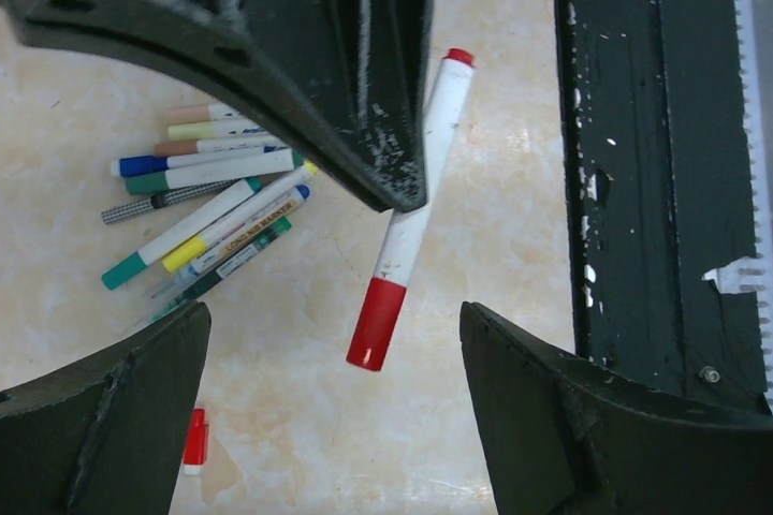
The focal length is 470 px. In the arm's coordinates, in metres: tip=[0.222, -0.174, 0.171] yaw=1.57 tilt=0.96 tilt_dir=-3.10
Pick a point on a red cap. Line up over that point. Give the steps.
Red cap: pixel (383, 300)
Where the gripper would land: (348, 308)
Gap right in the picture ≈ 0.016 m
Gap up in the picture ≈ 0.005 m
Picture right, in the arm's axes = (cos(yaw), sin(yaw)) = (cos(1.57), sin(1.57)) = (0.001, 1.000)
Picture up, in the arm's axes = (-sin(yaw), cos(yaw)) = (-1.000, 0.001)
Move = gap right * picture right + gap up * picture up = 0.016 * (0.001, 1.000) + 0.005 * (-1.000, 0.001) = (-0.005, 0.016) m
Goal = tip + move = (0.222, -0.174) + (-0.005, 0.016) = (0.217, -0.158) m
Length of the move = sqrt((-0.005)^2 + 0.016^2) = 0.017 m
Lined up before the move (within 0.02 m)? 0.017 < 0.02, so yes
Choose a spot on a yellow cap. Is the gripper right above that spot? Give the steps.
Yellow cap: pixel (190, 249)
Where the gripper would land: (348, 308)
Gap right in the picture ≈ -0.104 m
Gap up in the picture ≈ 0.039 m
Picture right, in the arm's axes = (cos(yaw), sin(yaw)) = (cos(1.57), sin(1.57)) = (0.001, 1.000)
Picture up, in the arm's axes = (-sin(yaw), cos(yaw)) = (-1.000, 0.001)
Move = gap right * picture right + gap up * picture up = -0.104 * (0.001, 1.000) + 0.039 * (-1.000, 0.001) = (-0.039, -0.104) m
Goal = tip + move = (0.222, -0.174) + (-0.039, -0.104) = (0.183, -0.278) m
Length of the move = sqrt((-0.039)^2 + (-0.104)^2) = 0.111 m
Lined up (within 0.02 m)? 0.111 >= 0.02, so no
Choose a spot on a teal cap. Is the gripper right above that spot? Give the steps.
Teal cap: pixel (130, 265)
Where the gripper would land: (348, 308)
Gap right in the picture ≈ -0.143 m
Gap up in the picture ≈ 0.028 m
Picture right, in the arm's axes = (cos(yaw), sin(yaw)) = (cos(1.57), sin(1.57)) = (0.001, 1.000)
Picture up, in the arm's axes = (-sin(yaw), cos(yaw)) = (-1.000, 0.001)
Move = gap right * picture right + gap up * picture up = -0.143 * (0.001, 1.000) + 0.028 * (-1.000, 0.001) = (-0.028, -0.143) m
Goal = tip + move = (0.222, -0.174) + (-0.028, -0.143) = (0.194, -0.317) m
Length of the move = sqrt((-0.028)^2 + (-0.143)^2) = 0.146 m
Lined up (within 0.02 m)? 0.146 >= 0.02, so no
